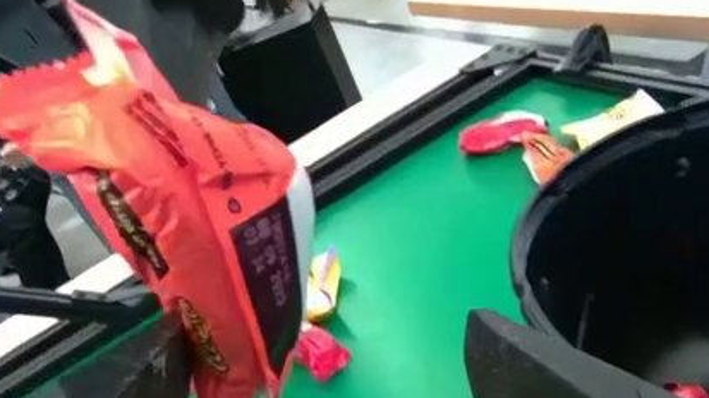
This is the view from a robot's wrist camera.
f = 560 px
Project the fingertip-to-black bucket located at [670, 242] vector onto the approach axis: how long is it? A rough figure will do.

150 millimetres

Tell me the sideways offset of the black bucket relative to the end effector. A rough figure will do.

right by 175 millimetres

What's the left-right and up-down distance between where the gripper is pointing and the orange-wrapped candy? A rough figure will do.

left by 24 millimetres, up by 35 millimetres

